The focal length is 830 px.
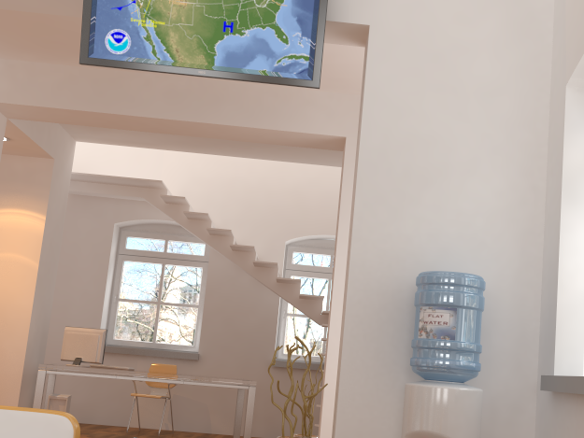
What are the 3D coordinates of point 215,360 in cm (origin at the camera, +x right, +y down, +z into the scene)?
(-100, 185, 1096)

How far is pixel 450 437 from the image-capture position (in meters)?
4.11

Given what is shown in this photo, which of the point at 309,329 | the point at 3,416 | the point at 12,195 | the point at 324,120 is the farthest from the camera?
the point at 309,329

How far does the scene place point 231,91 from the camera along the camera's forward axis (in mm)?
7476

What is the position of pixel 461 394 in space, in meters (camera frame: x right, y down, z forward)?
(0.86, 0.89, 4.15)

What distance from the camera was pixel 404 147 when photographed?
485 cm

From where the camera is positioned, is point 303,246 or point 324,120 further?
point 303,246

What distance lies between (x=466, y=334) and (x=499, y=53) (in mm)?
1785

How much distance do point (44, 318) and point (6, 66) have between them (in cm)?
326

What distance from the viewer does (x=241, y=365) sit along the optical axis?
1094cm

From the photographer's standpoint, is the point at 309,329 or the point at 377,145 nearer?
the point at 377,145

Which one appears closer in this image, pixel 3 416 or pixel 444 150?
pixel 3 416

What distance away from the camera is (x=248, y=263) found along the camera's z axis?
10.5 m

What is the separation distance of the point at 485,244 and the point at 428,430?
1190 mm

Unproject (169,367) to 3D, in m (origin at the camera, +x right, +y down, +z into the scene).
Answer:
(-1.52, 1.86, 10.47)

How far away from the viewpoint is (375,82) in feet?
16.1

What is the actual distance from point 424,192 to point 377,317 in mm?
781

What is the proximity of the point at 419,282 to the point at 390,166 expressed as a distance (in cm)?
78

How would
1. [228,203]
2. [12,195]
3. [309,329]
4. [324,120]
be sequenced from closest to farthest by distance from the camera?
1. [324,120]
2. [12,195]
3. [228,203]
4. [309,329]

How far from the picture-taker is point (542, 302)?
15.2ft

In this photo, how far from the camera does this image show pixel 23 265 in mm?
9259

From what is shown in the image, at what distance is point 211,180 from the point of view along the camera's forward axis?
1138 centimetres

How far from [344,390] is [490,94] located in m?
1.95
